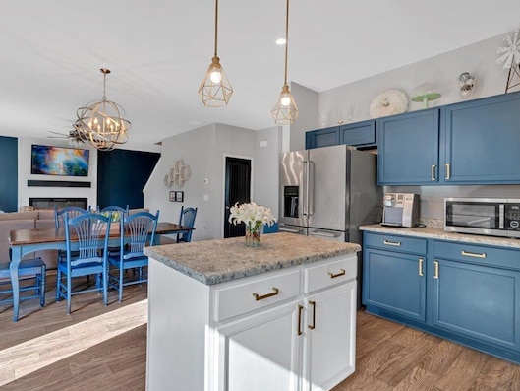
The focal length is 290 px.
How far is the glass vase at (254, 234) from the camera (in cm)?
179.4
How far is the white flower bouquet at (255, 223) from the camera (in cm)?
176.5
